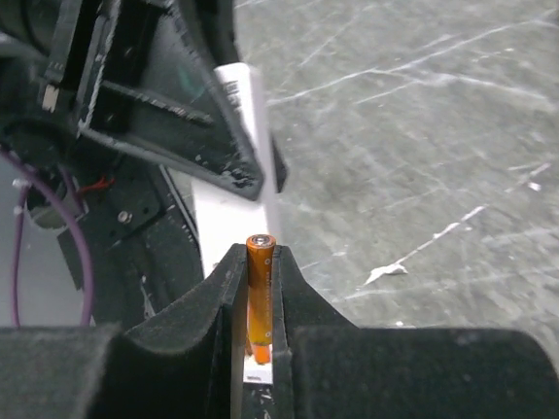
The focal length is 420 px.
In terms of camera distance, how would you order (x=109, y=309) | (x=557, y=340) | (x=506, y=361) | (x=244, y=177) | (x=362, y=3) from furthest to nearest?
(x=362, y=3)
(x=109, y=309)
(x=557, y=340)
(x=244, y=177)
(x=506, y=361)

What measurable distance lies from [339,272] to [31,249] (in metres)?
0.319

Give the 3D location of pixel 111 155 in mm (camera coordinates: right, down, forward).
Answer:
(-166, -54, 412)

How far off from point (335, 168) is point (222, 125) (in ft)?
0.703

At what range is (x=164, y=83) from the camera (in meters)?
0.181

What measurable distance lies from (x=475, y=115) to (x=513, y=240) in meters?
0.111

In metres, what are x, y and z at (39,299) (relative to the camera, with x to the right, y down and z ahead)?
(-0.238, 0.089, 0.415)

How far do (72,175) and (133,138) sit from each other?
0.846ft

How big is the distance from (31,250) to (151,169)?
154 millimetres

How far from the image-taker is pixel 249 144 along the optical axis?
17.7 centimetres

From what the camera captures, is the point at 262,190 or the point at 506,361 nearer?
the point at 506,361

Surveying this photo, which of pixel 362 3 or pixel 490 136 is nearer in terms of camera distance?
pixel 490 136

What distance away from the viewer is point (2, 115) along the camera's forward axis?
303 millimetres

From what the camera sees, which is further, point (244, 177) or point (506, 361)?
point (244, 177)

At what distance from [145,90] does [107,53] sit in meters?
0.021

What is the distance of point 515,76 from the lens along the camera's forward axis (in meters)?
0.359

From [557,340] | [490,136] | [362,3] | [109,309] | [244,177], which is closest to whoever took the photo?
[244,177]

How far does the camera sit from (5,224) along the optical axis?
1.490ft

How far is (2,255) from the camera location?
0.443m

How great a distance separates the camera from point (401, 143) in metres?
0.369

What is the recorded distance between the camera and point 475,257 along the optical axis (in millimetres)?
327

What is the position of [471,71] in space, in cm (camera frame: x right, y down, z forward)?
(17.0, -12.2, 37.0)

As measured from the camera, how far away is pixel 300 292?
0.322 feet
